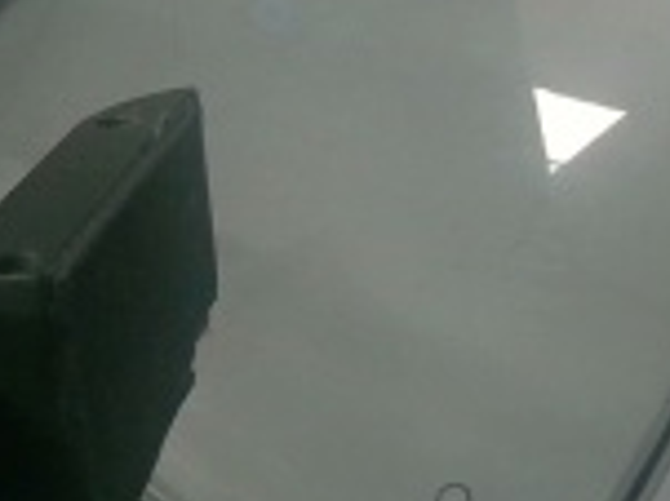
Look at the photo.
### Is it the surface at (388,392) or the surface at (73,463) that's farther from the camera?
surface at (388,392)

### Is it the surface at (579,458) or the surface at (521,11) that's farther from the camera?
surface at (521,11)

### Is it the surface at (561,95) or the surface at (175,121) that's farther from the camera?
surface at (561,95)

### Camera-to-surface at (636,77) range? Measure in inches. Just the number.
4.9

